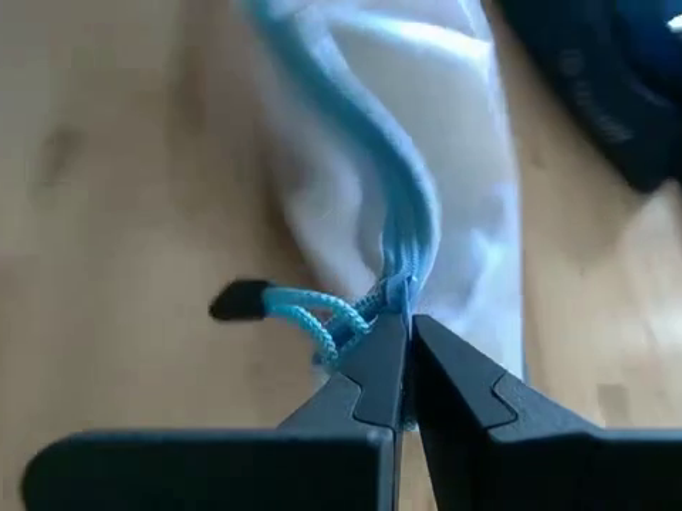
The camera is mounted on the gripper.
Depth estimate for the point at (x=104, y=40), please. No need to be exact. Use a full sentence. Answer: The estimated depth of the point at (x=104, y=40) from the camera is 21 cm.
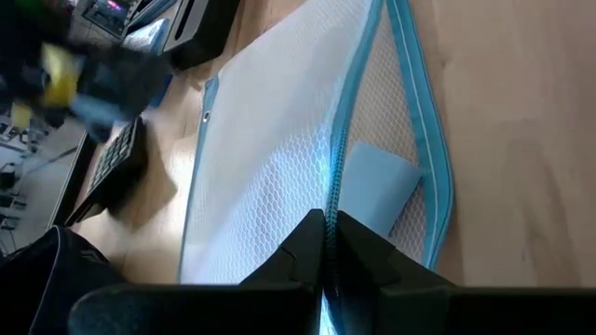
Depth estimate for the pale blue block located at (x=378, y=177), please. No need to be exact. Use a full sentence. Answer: The estimated depth of the pale blue block located at (x=378, y=177) from the camera is 18 cm.
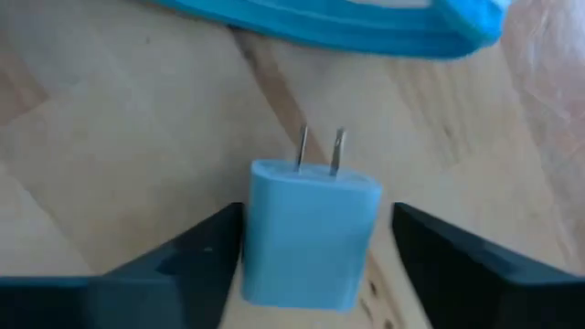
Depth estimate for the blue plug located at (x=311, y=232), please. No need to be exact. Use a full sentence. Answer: The estimated depth of the blue plug located at (x=311, y=232) from the camera is 8 cm.
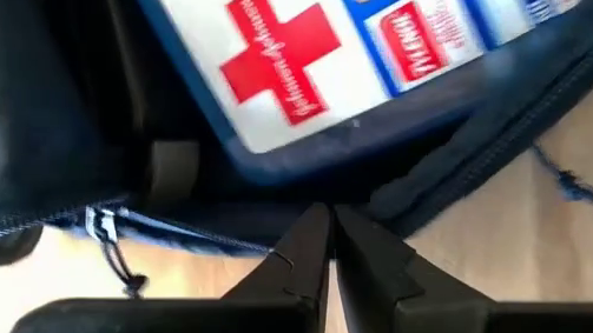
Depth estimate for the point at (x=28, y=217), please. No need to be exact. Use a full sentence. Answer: The estimated depth of the point at (x=28, y=217) from the camera is 13 cm.
